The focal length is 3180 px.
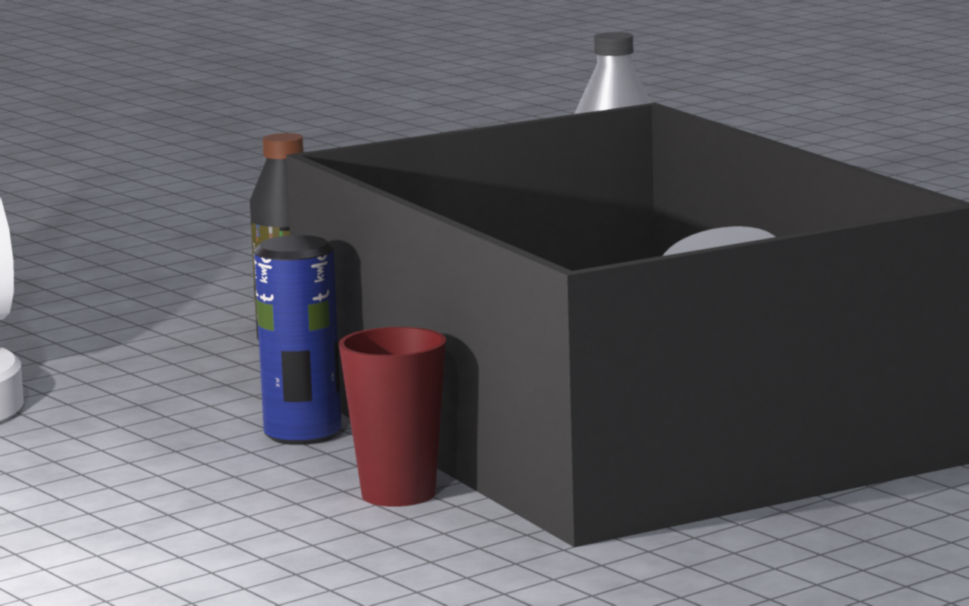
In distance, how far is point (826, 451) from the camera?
1998 millimetres

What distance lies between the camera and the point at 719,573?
1.872 meters

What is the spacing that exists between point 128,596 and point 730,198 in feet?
1.992

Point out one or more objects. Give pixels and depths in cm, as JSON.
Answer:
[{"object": "can", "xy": [297, 339], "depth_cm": 211.4}]

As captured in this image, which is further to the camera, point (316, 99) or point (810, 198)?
point (316, 99)

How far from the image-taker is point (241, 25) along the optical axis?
3.689 meters

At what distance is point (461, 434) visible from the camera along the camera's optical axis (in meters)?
2.039

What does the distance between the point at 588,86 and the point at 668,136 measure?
12.4cm

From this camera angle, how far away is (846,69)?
3325 millimetres

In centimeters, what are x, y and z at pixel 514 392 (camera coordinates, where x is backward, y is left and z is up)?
(-196.3, -1.8, -5.5)

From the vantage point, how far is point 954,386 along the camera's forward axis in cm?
203.5

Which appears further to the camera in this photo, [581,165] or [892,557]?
[581,165]

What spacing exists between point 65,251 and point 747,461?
882 mm

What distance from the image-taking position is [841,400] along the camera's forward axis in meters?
1.994

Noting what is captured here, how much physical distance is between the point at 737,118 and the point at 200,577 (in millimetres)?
1326

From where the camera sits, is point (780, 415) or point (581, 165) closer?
point (780, 415)

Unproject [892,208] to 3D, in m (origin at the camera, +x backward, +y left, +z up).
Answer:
(-2.087, -0.268, 0.062)

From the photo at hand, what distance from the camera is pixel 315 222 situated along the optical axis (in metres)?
2.194
